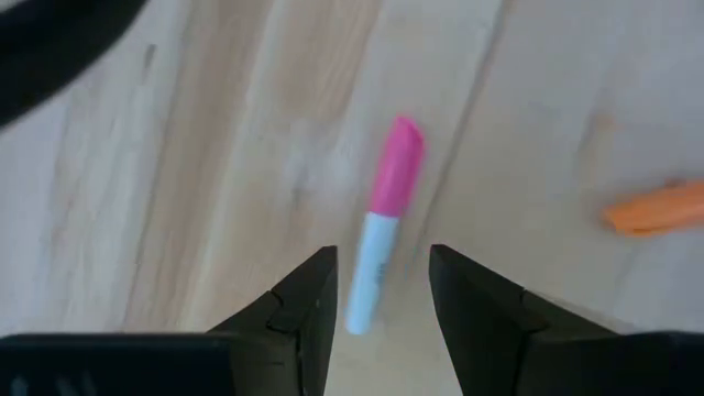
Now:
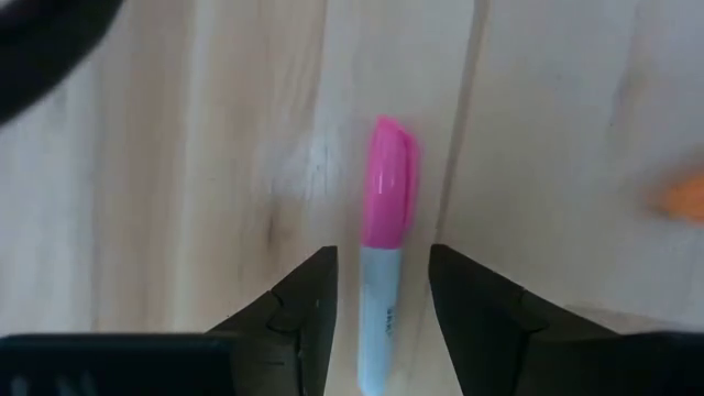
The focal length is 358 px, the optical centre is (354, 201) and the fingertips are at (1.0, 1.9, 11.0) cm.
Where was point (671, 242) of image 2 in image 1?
[615, 252]
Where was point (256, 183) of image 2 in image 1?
[291, 159]
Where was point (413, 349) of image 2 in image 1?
[397, 299]
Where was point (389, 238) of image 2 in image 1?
[391, 208]
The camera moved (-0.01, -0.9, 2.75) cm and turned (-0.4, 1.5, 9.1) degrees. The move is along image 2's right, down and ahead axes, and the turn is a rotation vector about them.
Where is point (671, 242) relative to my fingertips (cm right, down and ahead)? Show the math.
In image 1: (615, 252)
Lens distortion: small
Corrected for the turn = (615, 252) rotated by (0.4, -1.5, -9.1) degrees = (605, 208)
Disparity in x = 605 - 671 = -66 px
Pixels from centre = 605 - 354 = 251 px
Depth = (focal length * move right - pixels from centre * move ahead) / disparity = (358 * (-0.01) - 251 * 2.75) / (-66) = (-3.58 - 690.25) / (-66) = -693.83 / (-66) = 10.5 cm
Right of the camera = (x - centre x) * depth / focal length = (671 - 354) * 10.5 / 358 = 9.3 cm
Down from the camera = (y - centre y) * depth / focal length = (242 - 201) * 10.5 / 358 = 1.2 cm
From the fingertips = (right, down, depth) - fingertips = (9.3, 1.2, 10.5) - (1.0, 1.9, 11.0) = (8.3, -0.7, -0.5) cm
Between the fingers? no
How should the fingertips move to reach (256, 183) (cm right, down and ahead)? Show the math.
In image 1: (291, 159)
Lens distortion: small
Corrected for the turn = (291, 159) rotated by (0.4, -1.5, -9.1) degrees = (275, 168)
Disparity in x = 275 - 256 = 19 px
Pixels from centre = 275 - 354 = -79 px
Depth = (focal length * move right - pixels from centre * move ahead) / disparity = (358 * (-0.01) - (-79) * 2.75) / 19 = (-3.58 - (-217.25)) / 19 = 213.67 / 19 = 11.2 cm
Right of the camera = (x - centre x) * depth / focal length = (256 - 354) * 11.2 / 358 = -3.1 cm
Down from the camera = (y - centre y) * depth / focal length = (183 - 201) * 11.2 / 358 = -0.6 cm
From the fingertips = (right, down, depth) - fingertips = (-3.1, -0.6, 11.2) - (1.0, 1.9, 11.0) = (-4.1, -2.5, 0.2) cm
Between the fingers? no
